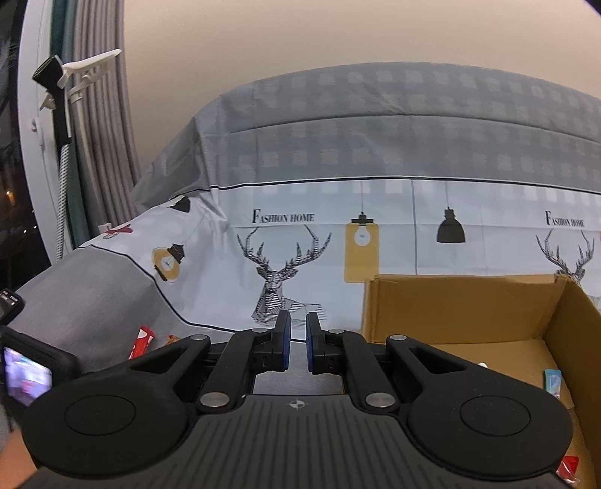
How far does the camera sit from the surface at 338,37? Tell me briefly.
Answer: The surface at 338,37 is at a depth of 558 millimetres.
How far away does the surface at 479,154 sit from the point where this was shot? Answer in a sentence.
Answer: Judging by eye, the surface at 479,154 is 439 millimetres from the camera.
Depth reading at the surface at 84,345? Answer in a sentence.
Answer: The camera is separated from the surface at 84,345 by 270 millimetres.
